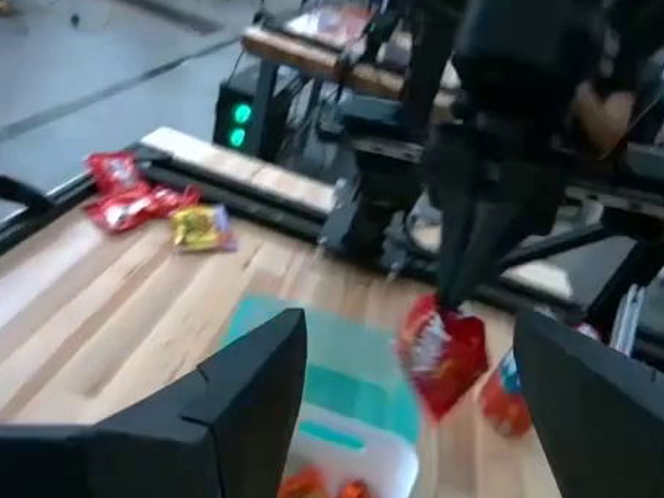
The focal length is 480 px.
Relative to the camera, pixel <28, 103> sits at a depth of 104.7 inches.
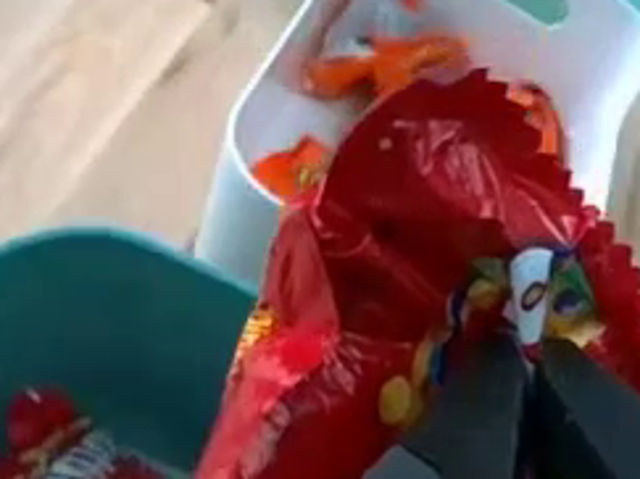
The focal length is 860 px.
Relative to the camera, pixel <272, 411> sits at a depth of 3.9 inches.
